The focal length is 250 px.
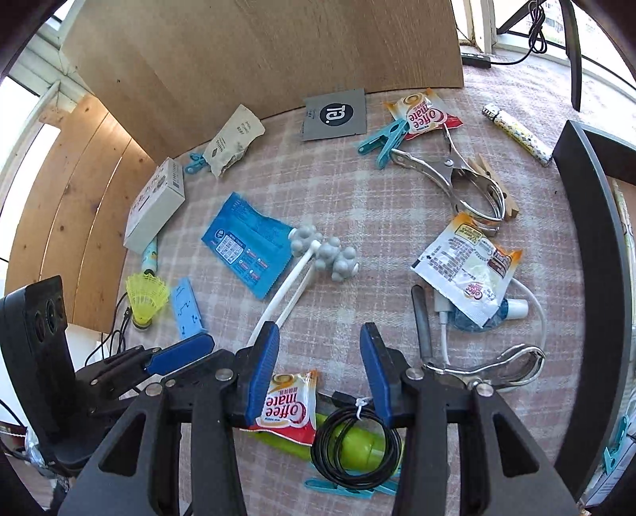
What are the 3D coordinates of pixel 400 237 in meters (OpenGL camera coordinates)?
(0.059, 0.019, -0.170)

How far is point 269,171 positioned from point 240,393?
0.229 metres

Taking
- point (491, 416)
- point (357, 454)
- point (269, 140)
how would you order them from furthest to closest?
point (269, 140) > point (357, 454) > point (491, 416)

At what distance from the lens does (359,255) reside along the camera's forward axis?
179 mm

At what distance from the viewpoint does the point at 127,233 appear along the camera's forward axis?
0.916 feet

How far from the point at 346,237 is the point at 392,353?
113 millimetres

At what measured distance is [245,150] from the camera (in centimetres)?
26.2

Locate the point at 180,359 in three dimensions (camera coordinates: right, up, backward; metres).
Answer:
(-0.104, -0.072, -0.153)

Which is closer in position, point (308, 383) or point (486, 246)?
point (486, 246)

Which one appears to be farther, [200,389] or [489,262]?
[489,262]

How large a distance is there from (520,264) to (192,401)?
0.642ft

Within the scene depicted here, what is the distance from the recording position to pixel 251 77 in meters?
0.224

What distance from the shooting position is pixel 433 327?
0.471 feet

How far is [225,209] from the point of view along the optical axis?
0.827 feet

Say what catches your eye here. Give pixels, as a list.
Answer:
- black tray (596,246)
- coiled black cable (356,449)

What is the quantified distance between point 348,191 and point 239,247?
4.48 inches

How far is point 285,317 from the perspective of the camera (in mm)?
188

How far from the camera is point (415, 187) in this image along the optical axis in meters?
0.175
